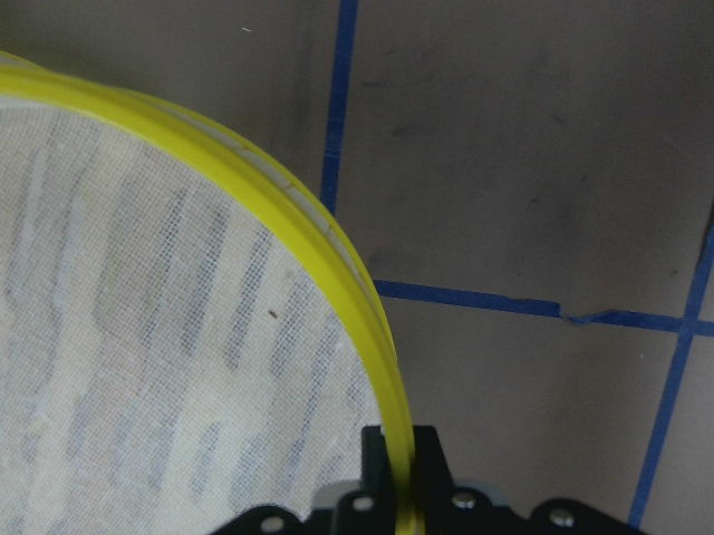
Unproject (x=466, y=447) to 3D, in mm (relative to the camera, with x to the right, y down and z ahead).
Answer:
(69, 124, 347)

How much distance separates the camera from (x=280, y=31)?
29.1 centimetres

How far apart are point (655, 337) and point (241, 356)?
28.2cm

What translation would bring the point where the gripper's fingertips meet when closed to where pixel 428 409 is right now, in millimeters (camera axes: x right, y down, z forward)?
(32, 36, 182)

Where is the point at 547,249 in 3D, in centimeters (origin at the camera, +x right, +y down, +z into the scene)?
(11.3, -0.9, 31.8)

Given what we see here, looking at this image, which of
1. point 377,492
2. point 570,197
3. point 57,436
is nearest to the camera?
point 377,492

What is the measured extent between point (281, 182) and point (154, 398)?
0.090 meters

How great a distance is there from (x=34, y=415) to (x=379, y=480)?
0.396 ft

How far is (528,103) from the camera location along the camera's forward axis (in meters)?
0.299

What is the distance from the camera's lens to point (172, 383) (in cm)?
16.7

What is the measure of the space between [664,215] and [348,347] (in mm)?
254

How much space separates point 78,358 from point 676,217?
32.5 centimetres

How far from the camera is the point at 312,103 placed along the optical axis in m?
0.299

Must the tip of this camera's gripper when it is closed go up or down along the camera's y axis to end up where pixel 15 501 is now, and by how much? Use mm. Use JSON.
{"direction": "down", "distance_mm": 20}

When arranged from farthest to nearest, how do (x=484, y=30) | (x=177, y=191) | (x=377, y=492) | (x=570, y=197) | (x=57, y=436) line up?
(x=570, y=197)
(x=484, y=30)
(x=57, y=436)
(x=177, y=191)
(x=377, y=492)

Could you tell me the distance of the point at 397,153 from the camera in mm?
305

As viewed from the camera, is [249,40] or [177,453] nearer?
[177,453]

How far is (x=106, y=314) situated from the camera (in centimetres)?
16.1

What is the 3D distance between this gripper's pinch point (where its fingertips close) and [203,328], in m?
0.073

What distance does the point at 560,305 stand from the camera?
0.326 meters

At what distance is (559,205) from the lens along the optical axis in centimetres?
31.2

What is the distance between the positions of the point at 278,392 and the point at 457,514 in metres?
0.073

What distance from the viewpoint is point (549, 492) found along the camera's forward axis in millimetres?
355

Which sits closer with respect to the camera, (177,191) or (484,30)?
(177,191)

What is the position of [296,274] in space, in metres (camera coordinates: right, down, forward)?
(-0.020, 0.003, 0.152)

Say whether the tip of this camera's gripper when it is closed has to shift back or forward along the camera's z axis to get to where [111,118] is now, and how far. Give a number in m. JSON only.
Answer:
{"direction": "back", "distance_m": 0.050}

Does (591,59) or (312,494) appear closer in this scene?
(312,494)
